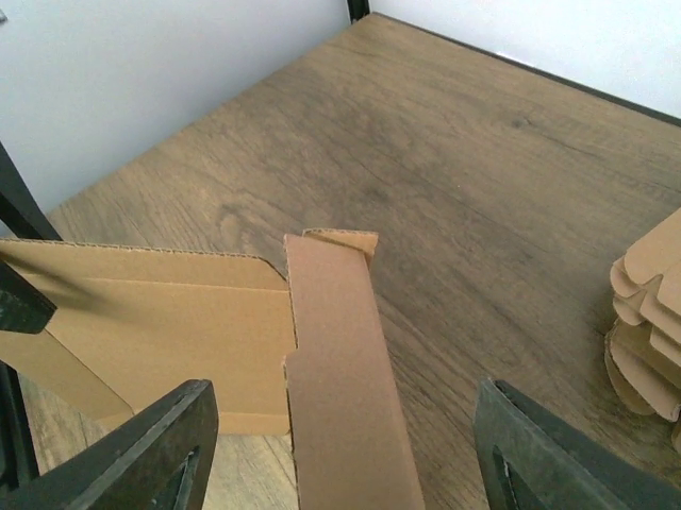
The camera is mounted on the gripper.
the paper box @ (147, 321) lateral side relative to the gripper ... Left.
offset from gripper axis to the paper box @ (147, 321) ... 9cm left and 4cm down.
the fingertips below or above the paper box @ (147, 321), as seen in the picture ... Below.
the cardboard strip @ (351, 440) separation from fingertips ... 1cm.
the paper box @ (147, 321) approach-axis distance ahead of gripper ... 9cm.
